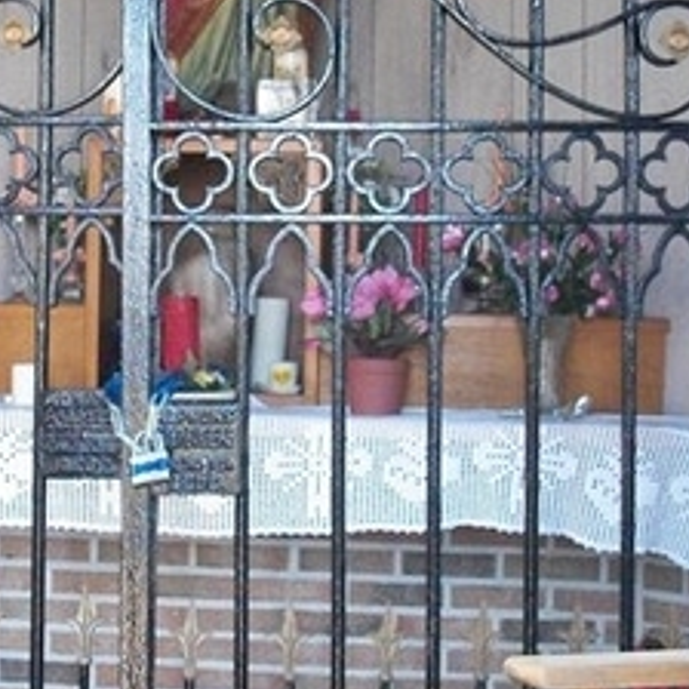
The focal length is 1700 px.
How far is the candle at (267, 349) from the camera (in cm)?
372.0
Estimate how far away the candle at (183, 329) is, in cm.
372.0
